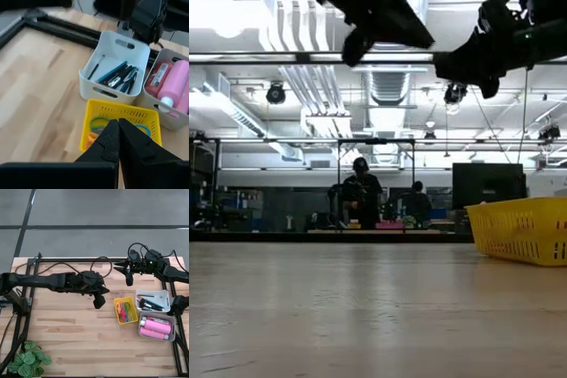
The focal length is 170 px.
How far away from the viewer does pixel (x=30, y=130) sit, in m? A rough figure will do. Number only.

0.35

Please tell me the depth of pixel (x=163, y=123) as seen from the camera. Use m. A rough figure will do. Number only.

0.39

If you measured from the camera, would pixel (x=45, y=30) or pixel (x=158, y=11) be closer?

pixel (x=158, y=11)

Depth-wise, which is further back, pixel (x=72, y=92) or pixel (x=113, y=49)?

pixel (x=113, y=49)

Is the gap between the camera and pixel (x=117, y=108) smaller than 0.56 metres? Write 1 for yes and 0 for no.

1

